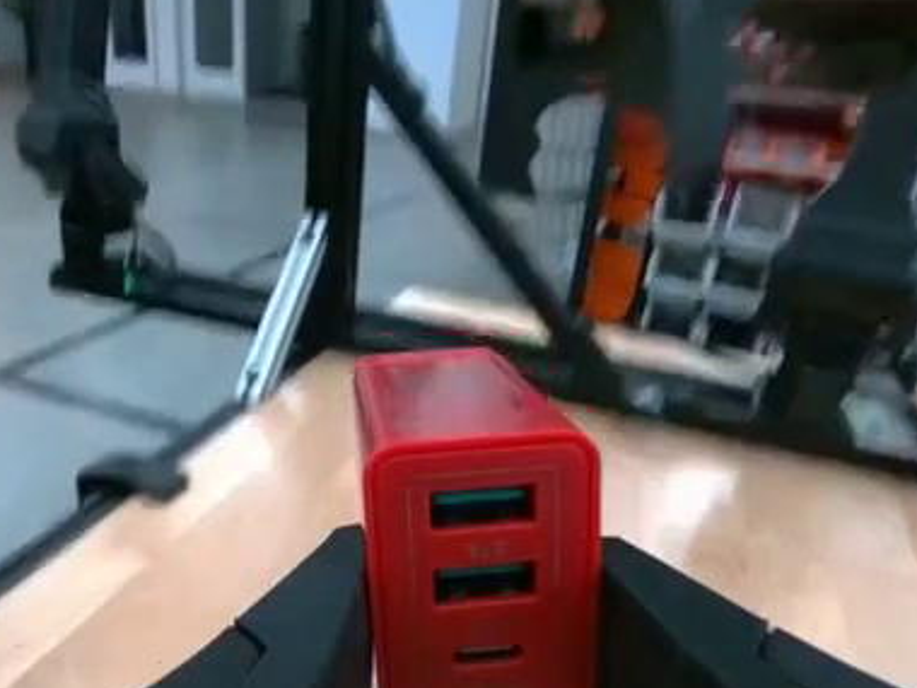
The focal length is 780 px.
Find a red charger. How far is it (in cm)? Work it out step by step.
Position in the image: (476, 563)
Opposite edges: (368, 572), (599, 557)
Span in the image = √((599 - 368)² + (572 - 557)²) = 231 px
True span ≈ 2.7 cm
Distance from the camera = focal length × true span / span in the image = 780 × 2.7 / 231 = 9.1 cm
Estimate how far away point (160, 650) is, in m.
0.333
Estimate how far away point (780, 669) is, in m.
0.065
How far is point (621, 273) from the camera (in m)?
2.555
